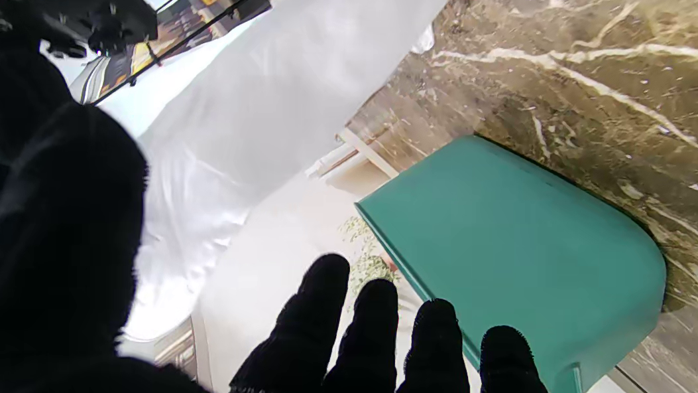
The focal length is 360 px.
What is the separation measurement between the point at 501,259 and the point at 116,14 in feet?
0.94

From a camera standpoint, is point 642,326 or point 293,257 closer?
point 642,326

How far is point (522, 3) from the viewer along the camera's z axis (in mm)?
227

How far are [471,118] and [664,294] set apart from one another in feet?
0.68

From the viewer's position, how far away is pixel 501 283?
0.846 ft

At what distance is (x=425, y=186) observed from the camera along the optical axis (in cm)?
35.7

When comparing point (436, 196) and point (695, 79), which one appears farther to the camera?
point (436, 196)

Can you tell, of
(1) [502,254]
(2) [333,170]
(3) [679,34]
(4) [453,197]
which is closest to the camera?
(3) [679,34]

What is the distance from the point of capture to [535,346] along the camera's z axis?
0.23 meters

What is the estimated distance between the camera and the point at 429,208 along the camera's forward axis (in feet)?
1.09

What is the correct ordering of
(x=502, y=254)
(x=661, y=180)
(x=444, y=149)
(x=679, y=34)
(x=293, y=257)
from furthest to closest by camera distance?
(x=293, y=257), (x=444, y=149), (x=502, y=254), (x=661, y=180), (x=679, y=34)

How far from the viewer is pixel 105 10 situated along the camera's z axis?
0.19m

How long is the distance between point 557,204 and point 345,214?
713 mm

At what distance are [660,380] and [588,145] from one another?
0.980 feet

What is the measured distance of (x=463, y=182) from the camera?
0.34 meters

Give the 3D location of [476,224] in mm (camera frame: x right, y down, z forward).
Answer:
(103, 23, 300)

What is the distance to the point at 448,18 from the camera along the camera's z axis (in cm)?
29.7

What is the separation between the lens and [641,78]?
7.62 inches

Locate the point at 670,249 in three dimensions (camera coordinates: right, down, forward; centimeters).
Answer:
(21.6, 3.6, 25.2)

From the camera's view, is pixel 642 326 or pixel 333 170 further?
pixel 333 170

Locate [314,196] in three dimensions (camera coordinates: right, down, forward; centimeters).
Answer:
(-10.6, 0.2, 109.8)

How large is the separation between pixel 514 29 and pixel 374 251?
25.15 inches

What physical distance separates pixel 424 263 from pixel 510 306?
69 mm
